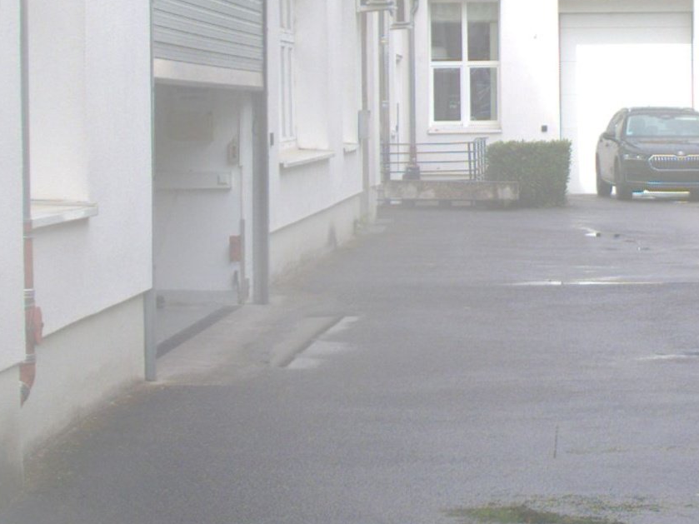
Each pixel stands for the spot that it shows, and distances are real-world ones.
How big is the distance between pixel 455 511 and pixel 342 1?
1710 centimetres

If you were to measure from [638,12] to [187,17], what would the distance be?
1415 inches

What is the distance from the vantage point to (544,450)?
1302 cm

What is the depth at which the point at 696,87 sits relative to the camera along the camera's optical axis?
52009mm

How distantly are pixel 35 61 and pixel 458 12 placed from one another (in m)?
40.9

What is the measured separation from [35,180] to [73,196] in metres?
2.49

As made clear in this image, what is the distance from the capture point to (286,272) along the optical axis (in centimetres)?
2262

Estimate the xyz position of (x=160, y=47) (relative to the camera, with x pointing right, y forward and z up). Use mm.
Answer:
(-1040, 15737, 1172)

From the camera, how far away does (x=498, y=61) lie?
170 ft

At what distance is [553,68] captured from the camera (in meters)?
51.5

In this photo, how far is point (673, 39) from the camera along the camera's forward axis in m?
52.0

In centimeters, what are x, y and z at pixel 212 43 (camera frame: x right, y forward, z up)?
(-87, 1803, 137)

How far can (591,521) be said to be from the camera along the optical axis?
11.1 metres

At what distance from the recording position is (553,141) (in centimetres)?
5158

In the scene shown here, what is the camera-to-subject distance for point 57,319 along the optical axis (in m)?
12.0

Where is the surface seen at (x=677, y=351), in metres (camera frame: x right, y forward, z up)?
(2.14, 18.59, -0.58)
